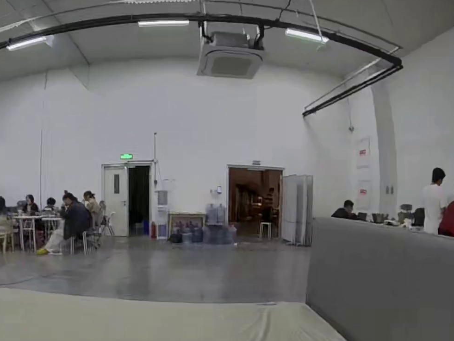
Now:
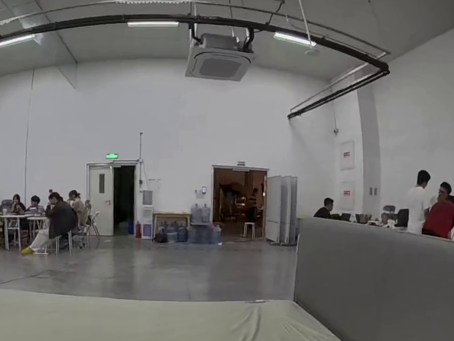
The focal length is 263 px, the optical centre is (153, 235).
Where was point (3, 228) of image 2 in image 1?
[18, 228]
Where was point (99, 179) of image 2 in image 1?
[114, 179]
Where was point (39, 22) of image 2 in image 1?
[49, 24]
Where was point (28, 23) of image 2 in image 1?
[39, 25]
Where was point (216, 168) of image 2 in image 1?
[231, 167]
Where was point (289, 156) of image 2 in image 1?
[305, 154]
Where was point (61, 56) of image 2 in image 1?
[73, 58]
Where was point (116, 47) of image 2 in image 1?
[128, 47]
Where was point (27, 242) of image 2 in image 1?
[43, 243]
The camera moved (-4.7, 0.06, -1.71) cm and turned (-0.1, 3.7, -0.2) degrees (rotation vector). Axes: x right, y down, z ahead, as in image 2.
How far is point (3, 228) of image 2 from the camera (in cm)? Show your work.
In image 1: (18, 228)
Lens distortion: too large to triangulate
Depth by eye ≈ 516.0 cm
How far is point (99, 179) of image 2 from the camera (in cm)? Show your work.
In image 1: (114, 179)
Lens distortion: small
With the camera's turn undone = (114, 179) rotated by (0.1, -3.7, 0.2) degrees = (97, 178)
Shift in x = 97 - 99 = -2 px, too small to triangulate
Depth by eye ≈ 672.7 cm
